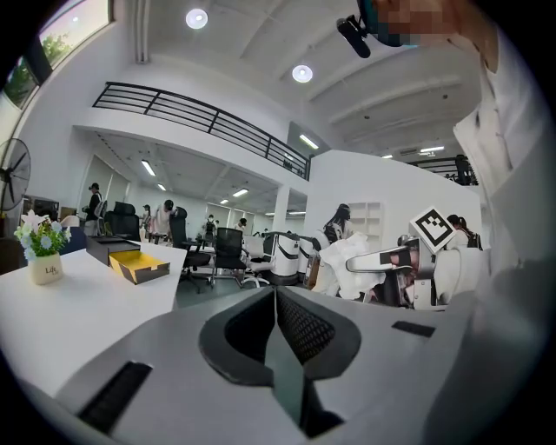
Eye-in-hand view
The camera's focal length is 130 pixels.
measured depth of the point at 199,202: 569 centimetres.
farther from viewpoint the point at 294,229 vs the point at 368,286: The point at 294,229.
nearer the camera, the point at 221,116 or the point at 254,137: The point at 221,116.
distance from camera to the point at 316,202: 348 centimetres.
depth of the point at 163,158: 276 centimetres.
